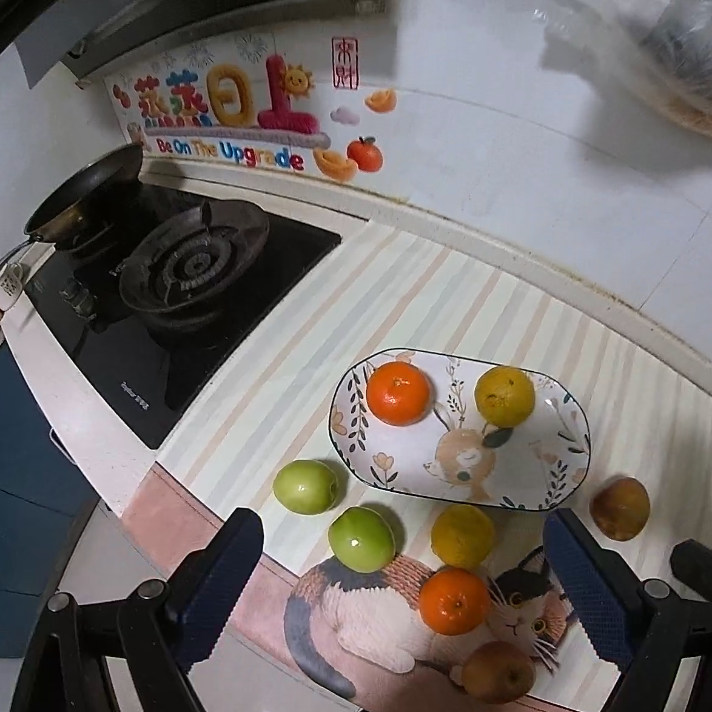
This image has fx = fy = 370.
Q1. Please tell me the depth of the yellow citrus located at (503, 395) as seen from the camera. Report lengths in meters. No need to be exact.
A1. 0.35 m

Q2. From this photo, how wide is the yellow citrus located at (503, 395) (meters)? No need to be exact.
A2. 0.06 m

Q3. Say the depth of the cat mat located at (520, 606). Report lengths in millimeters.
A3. 321 mm

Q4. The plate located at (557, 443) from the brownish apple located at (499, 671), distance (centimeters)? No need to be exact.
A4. 25 cm

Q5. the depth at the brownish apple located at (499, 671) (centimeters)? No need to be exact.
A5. 25 cm

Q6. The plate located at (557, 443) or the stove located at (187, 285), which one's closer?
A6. the plate

